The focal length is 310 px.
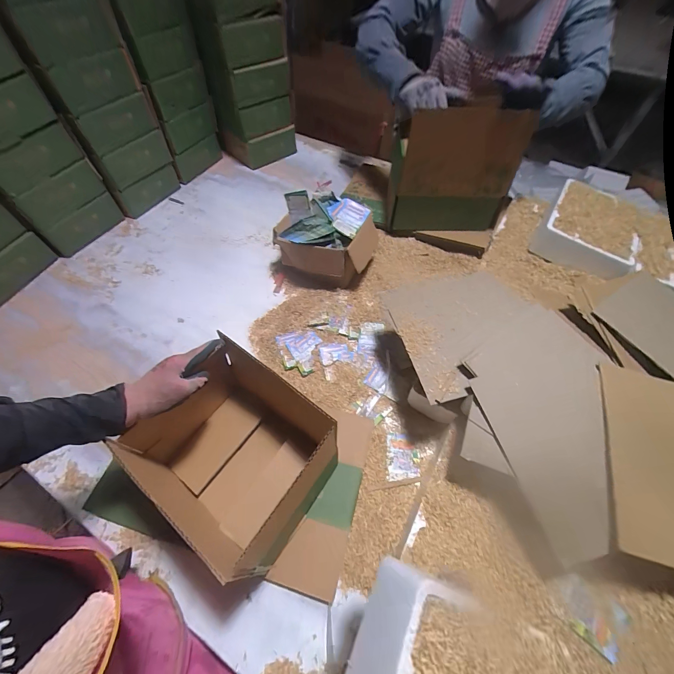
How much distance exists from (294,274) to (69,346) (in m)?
0.525

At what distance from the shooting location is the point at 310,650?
43.2 centimetres

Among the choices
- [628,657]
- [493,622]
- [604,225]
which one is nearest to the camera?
[493,622]

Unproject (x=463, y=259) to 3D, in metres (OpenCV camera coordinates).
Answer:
(0.331, -0.203, 0.816)

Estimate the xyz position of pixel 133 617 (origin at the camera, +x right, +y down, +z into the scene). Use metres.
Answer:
(-0.210, 0.289, 0.322)

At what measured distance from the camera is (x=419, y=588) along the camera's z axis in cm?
26.9

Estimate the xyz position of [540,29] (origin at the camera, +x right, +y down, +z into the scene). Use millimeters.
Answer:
(474, -716, 728)

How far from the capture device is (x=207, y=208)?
95.9 centimetres

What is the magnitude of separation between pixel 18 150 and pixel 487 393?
1.071m

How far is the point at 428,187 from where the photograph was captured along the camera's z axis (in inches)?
28.63

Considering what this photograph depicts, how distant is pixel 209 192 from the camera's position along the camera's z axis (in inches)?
39.83

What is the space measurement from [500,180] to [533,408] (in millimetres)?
538

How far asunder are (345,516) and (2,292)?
0.950m

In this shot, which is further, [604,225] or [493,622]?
[604,225]

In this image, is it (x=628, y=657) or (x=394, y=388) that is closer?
(x=628, y=657)

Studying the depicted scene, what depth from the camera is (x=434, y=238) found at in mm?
826

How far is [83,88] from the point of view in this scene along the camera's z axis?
69.2cm

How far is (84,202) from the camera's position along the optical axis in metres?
0.817

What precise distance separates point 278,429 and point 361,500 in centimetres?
18.4

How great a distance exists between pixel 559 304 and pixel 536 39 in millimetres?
667

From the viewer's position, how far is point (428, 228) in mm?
818

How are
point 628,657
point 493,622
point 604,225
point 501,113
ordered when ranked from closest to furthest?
point 493,622, point 628,657, point 501,113, point 604,225

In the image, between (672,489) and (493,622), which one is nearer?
(493,622)
